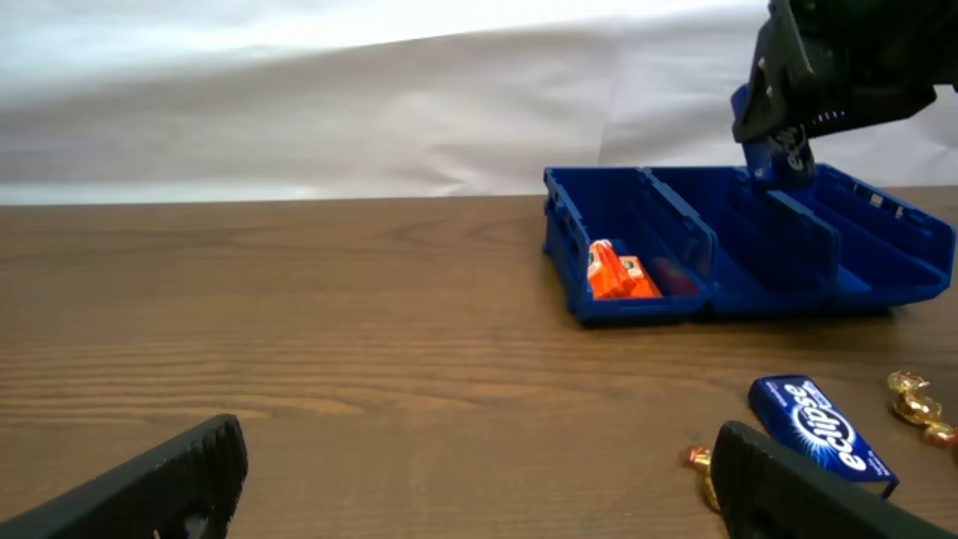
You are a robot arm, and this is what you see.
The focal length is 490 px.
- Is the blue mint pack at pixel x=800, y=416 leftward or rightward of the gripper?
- Right, I think.
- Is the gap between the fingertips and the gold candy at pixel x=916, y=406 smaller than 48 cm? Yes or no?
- yes
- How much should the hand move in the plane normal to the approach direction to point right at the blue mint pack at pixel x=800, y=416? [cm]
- You'd move 19 cm to the right and 13 cm down.
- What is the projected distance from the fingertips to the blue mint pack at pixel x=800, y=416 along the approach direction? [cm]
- 16 cm ahead.
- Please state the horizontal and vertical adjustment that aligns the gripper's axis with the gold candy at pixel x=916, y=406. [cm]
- To line the gripper up with the gold candy at pixel x=916, y=406 in its own frame, it should move 28 cm to the right and 14 cm down.
